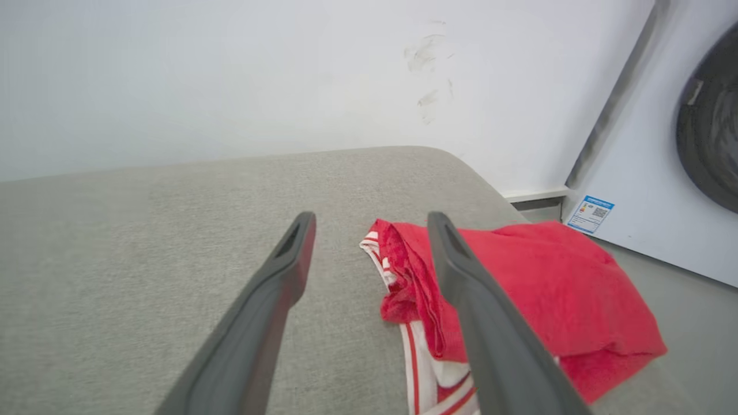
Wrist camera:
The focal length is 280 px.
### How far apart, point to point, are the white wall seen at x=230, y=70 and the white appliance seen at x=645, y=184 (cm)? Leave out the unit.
94.0

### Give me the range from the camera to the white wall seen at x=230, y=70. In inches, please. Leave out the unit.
19.5

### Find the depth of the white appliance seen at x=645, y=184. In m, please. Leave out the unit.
0.651

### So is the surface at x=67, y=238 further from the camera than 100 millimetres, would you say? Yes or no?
Yes

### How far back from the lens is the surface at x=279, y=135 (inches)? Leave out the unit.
22.9

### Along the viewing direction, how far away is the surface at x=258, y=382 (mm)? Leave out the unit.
61

